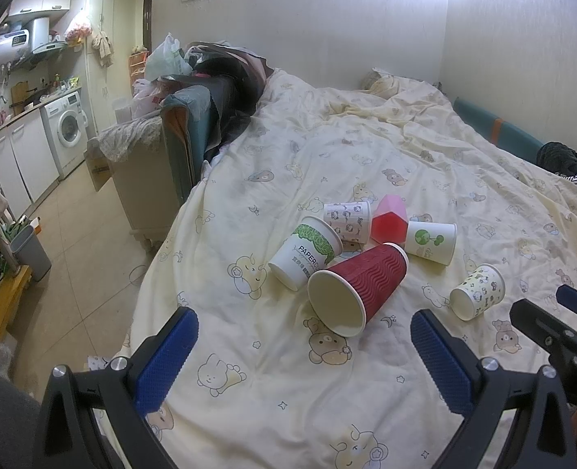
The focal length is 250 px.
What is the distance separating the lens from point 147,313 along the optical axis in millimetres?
274

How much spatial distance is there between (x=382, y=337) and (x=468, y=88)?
5.698ft

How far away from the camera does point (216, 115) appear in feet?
1.989

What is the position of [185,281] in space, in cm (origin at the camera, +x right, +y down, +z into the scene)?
(-12.7, 5.7, 28.6)

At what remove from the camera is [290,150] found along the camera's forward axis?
1.983ft

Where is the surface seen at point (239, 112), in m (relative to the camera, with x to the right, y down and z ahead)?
(-0.212, -0.512, 0.956)

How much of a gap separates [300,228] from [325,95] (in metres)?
1.178

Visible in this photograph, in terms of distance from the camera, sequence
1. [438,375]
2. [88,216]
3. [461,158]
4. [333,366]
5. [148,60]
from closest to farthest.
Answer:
[438,375]
[333,366]
[461,158]
[148,60]
[88,216]

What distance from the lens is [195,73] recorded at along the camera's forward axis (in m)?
0.926

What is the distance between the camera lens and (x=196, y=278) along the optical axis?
0.298 meters

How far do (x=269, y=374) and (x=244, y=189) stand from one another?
0.312m

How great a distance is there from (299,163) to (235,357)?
0.458 m

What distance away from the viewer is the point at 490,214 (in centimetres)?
47.5

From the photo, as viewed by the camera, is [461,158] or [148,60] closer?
[461,158]

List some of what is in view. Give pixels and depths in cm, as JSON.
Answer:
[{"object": "bed cover", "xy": [343, 384], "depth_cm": 22.6}]

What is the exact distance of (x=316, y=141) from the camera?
2.262ft

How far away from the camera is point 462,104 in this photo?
1.171 m

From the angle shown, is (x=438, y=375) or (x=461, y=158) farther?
(x=461, y=158)
